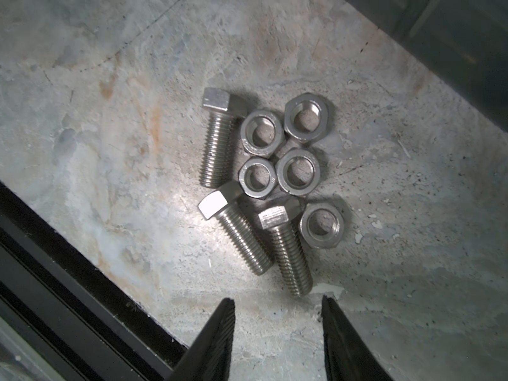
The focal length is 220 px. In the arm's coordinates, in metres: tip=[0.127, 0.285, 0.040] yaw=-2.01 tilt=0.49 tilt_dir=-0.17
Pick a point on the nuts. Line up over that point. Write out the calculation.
Nuts: at (298, 171)
Going straight down, the gripper lands at: (281, 276)
Error right in the image ≈ 0.011 m
Error up in the image ≈ 0.058 m
Image right, in the arm's axes = (cos(yaw), sin(yaw)) = (cos(-2.01), sin(-2.01)) = (-0.425, -0.905)
Image up, in the arm's axes = (-sin(yaw), cos(yaw)) = (0.905, -0.425)
Move = error right · image right + error up · image up = 0.011 · (-0.425, -0.905) + 0.058 · (0.905, -0.425) = (0.048, -0.035) m
New position = tip + move = (0.127, 0.285) + (0.048, -0.035) = (0.175, 0.250) m
Length of the move = √(0.048² + (-0.035)²) = 0.059 m
Lined up before moving (within 0.02 m)? 0.059 ≥ 0.02, so no
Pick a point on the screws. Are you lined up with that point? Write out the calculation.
Screws: at (288, 251)
Going straight down, the gripper lands at: (281, 276)
Error right in the image ≈ 0.006 m
Error up in the image ≈ 0.018 m
Image right, in the arm's axes = (cos(yaw), sin(yaw)) = (cos(-2.01), sin(-2.01)) = (-0.425, -0.905)
Image up, in the arm's axes = (-sin(yaw), cos(yaw)) = (0.905, -0.425)
Move = error right · image right + error up · image up = 0.006 · (-0.425, -0.905) + 0.018 · (0.905, -0.425) = (0.014, -0.013) m
New position = tip + move = (0.127, 0.285) + (0.014, -0.013) = (0.141, 0.272) m
Length of the move = √(0.014² + (-0.013)²) = 0.019 m
Lined up (within 0.02 m)? 0.019 < 0.02, so yes
